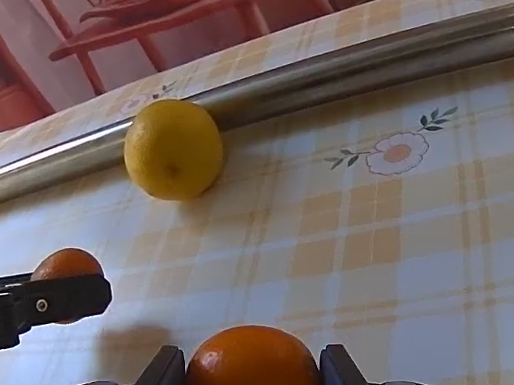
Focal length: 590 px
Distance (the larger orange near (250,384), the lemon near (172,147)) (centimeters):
19.2
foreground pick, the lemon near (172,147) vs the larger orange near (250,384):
larger orange
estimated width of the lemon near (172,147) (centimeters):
5.3
